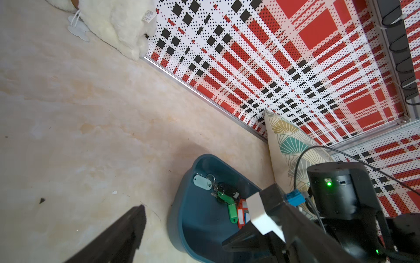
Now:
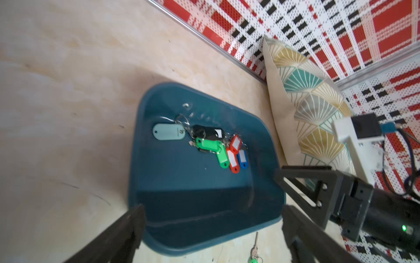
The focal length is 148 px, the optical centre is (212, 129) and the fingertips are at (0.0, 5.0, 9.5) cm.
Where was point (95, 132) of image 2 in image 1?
[157, 173]
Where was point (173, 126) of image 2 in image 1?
[205, 180]
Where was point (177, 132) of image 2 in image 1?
[207, 184]
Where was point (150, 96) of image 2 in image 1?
[198, 161]
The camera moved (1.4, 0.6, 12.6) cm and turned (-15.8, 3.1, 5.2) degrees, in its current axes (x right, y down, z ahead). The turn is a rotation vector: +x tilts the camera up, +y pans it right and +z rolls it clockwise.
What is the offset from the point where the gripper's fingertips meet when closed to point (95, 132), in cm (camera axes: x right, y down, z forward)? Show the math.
Match in image 1: (157, 173)
Lens distortion: small
Without the rotation = (157, 173) rotated by (15.8, -3.1, -5.2) degrees = (153, 136)
Parallax in x = 153 - 95 = 58 px
Pixels from centre = 153 - 212 = -59 px
Depth = (focal length · move right - pixels from centre · move ahead) / parallax = (148 · 1.4 - (-59) · 12.6) / 58 = (207.2 - (-743.4)) / 58 = 950.6 / 58 = 16.4 cm
Right of the camera = (x - centre x) · depth / focal length = (95 - 212) · 16.4 / 148 = -13.0 cm
Down from the camera = (y - centre y) · depth / focal length = (132 - 129) · 16.4 / 148 = 0.3 cm
From the fingertips = (right, down, depth) - fingertips = (-13.0, 0.3, 16.4) - (0.0, 5.0, 9.5) = (-13.0, -4.7, 6.9) cm
Would the fingertips close on that exact spot? no
